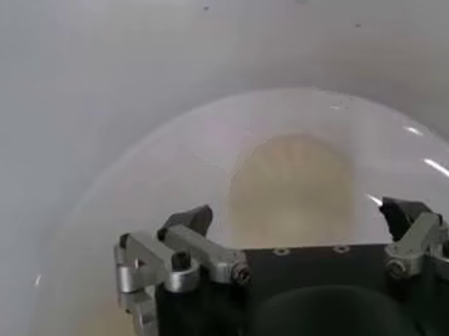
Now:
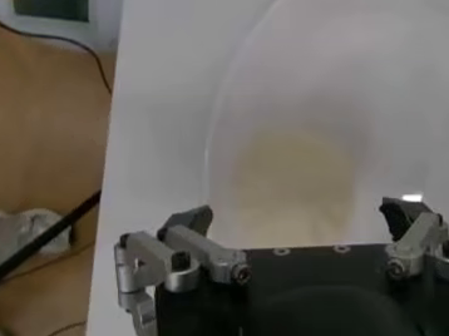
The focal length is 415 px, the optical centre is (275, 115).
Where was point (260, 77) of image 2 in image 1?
[90, 242]
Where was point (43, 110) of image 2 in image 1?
out of view
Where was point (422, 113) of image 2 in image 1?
hidden
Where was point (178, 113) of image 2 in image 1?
out of view
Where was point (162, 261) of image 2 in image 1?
on the gripper
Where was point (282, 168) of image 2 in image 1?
out of view
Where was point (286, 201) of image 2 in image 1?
out of view
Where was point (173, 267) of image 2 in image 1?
on the gripper
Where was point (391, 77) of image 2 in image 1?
[231, 233]
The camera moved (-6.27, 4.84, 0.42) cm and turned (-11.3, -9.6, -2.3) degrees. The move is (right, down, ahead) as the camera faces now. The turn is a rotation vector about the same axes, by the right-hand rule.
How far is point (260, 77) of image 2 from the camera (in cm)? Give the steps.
Same point in image 1: (90, 242)
Lens distortion: small
Without the rotation = (90, 242) rotated by (11.3, 9.6, 2.3) degrees = (171, 146)
Parallax in x = 171 - 260 = -89 px
Pixels from centre = 171 - 275 = -104 px
Depth = (focal length * move right - pixels from centre * move ahead) / parallax = (415 * (-6.27) - (-104) * 0.42) / (-89) = (-2602.05 - (-43.68)) / (-89) = -2558.37 / (-89) = 28.7 cm
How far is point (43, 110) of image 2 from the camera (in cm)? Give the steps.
Same point in image 1: out of view, so can't triangulate
Depth ~ 112.9 cm
